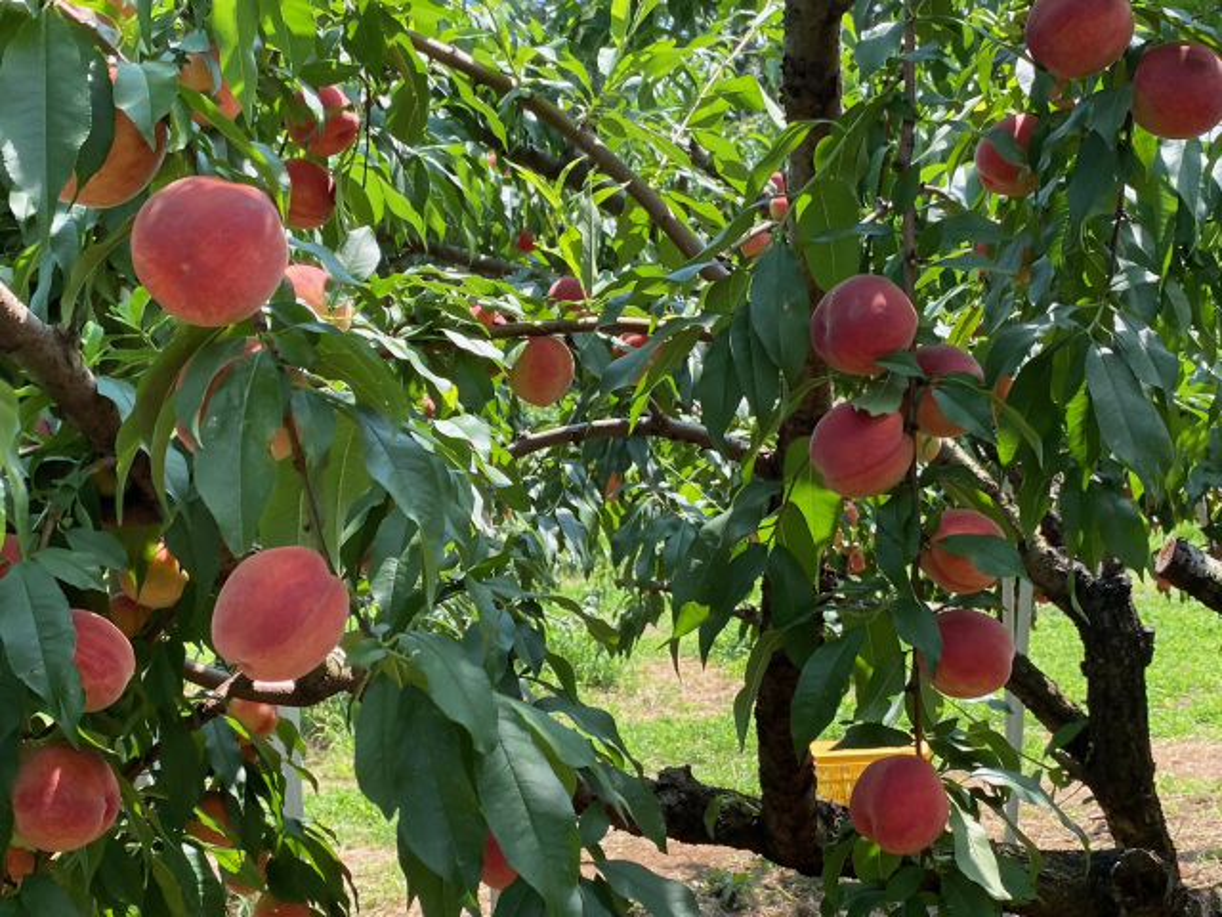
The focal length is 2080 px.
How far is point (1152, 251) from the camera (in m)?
1.628
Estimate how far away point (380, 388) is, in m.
1.221
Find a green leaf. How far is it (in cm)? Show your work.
Pixel: (823, 686)
Edges: (795, 749), (854, 627)
Size in the image = sqrt((854 - 795)^2 + (749 - 627)^2) = 136 px
Physical size ≈ 9.9 cm
Distance from the camera = focal length * physical size / size in the image = 2080 * 9.9 / 136 = 151.4 cm
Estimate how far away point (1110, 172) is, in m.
1.498
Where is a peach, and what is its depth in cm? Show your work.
Pixel: (209, 249)
Edges: (132, 226), (283, 274)
Size in the image = sqrt((283 - 132)^2 + (274 - 226)^2) = 158 px
Physical size ≈ 9.2 cm
Distance from the camera = focal length * physical size / size in the image = 2080 * 9.2 / 158 = 121.1 cm
